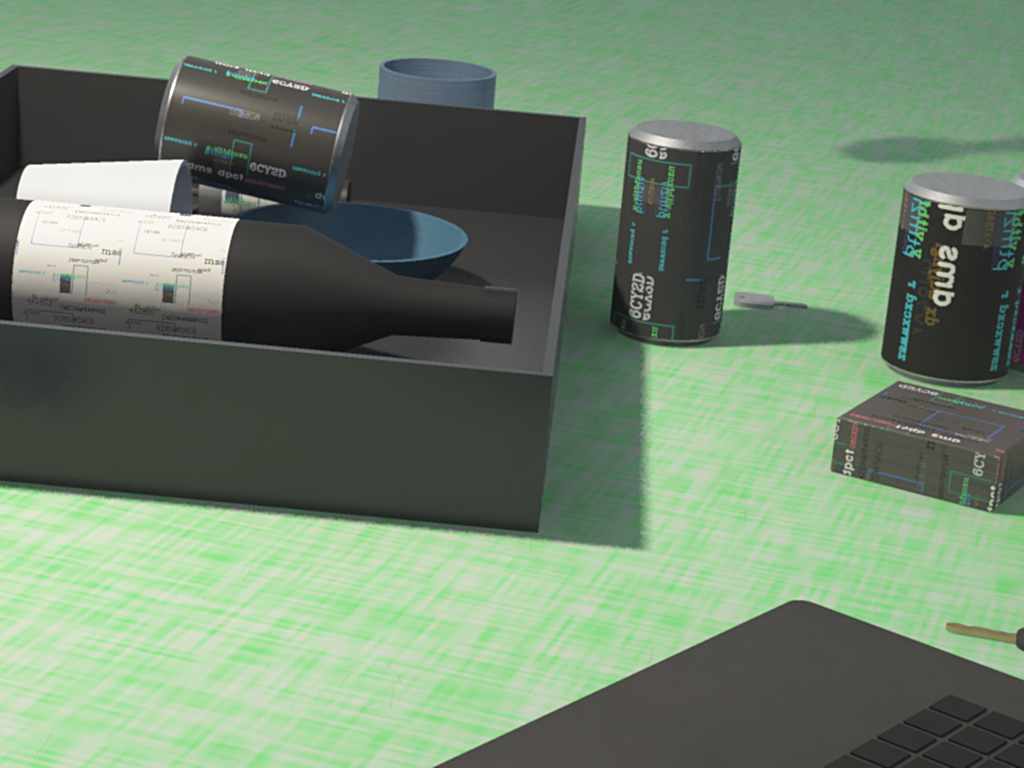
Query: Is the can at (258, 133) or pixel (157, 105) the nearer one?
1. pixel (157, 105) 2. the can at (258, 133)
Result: 2.
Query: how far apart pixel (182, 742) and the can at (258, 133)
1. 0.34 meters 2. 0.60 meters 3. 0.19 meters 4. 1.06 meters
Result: 2.
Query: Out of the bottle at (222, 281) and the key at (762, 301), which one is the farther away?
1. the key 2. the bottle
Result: 1.
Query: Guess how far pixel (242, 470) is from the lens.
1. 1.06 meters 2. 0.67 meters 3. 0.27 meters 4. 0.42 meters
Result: 1.
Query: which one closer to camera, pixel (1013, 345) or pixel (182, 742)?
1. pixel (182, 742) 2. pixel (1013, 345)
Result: 1.
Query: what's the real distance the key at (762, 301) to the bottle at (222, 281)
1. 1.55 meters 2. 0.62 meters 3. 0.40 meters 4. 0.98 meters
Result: 3.
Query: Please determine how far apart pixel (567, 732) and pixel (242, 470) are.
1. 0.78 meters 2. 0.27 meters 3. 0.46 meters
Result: 2.
